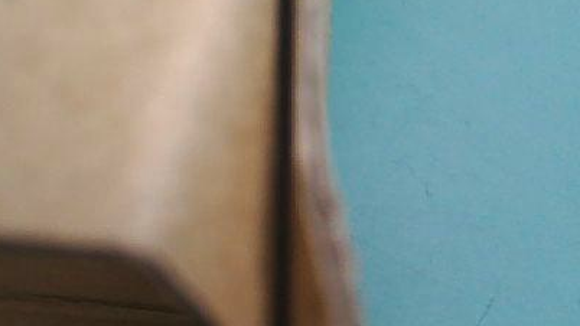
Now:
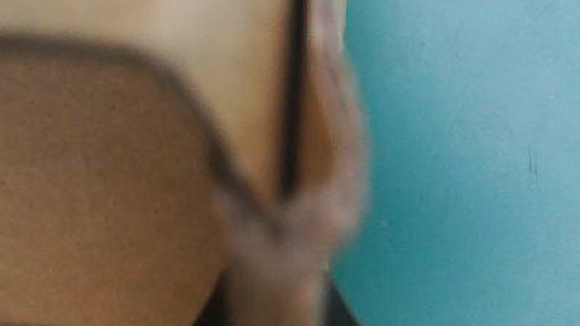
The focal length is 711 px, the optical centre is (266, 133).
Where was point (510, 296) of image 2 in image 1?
[417, 290]
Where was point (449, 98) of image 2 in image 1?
[370, 165]
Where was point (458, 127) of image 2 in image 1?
[377, 182]
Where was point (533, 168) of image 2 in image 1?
[424, 205]
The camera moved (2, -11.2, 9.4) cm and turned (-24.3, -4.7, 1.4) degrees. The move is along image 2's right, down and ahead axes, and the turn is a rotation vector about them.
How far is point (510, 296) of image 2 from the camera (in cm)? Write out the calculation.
Match in image 1: (417, 290)
Lens distortion: small
Without the rotation = (417, 290) rotated by (24.3, 4.7, -1.4) degrees = (480, -21)
Disparity in y = -21 - 296 = -317 px
Pixels from centre = -21 - 133 = -154 px
Depth = (focal length * move down - pixels from centre * move ahead) / disparity = (711 * (-11.2) - (-154) * 9.4) / (-317) = (-7963.2 - (-1447.6)) / (-317) = -6515.6 / (-317) = 20.6 cm
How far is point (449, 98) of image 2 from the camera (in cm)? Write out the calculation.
Match in image 1: (370, 165)
Lens distortion: small
Without the rotation = (370, 165) rotated by (24.3, 4.7, -1.4) degrees = (439, -156)
Disparity in y = -156 - 98 = -254 px
Pixels from centre = -156 - 133 = -289 px
Depth = (focal length * move down - pixels from centre * move ahead) / disparity = (711 * (-11.2) - (-289) * 9.4) / (-254) = (-7963.2 - (-2716.6)) / (-254) = -5246.6 / (-254) = 20.7 cm
